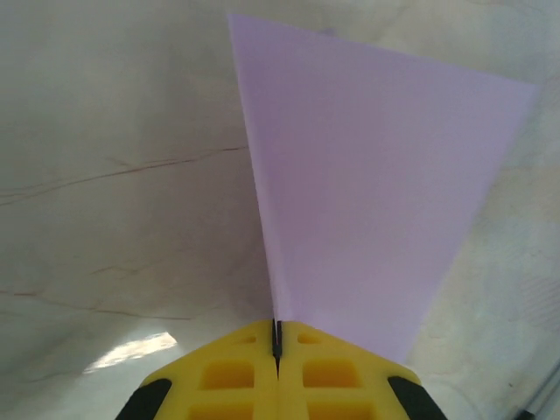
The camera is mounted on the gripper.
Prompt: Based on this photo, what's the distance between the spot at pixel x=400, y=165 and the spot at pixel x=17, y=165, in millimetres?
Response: 159 mm

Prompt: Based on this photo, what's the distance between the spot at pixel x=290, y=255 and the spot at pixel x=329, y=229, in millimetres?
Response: 22 mm

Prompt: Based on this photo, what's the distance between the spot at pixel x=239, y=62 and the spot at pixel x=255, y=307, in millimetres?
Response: 87 mm

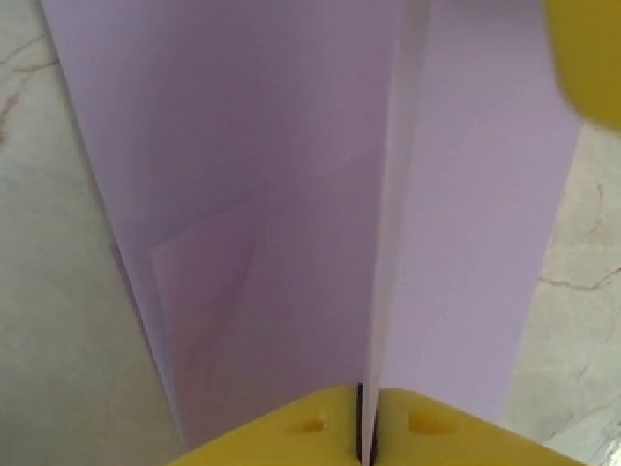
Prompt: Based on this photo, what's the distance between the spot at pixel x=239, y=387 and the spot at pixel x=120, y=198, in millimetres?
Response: 31 mm

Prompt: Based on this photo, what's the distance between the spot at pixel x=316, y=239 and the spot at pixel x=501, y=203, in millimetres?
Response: 37 mm

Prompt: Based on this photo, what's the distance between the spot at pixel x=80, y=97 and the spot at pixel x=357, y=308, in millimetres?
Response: 51 mm

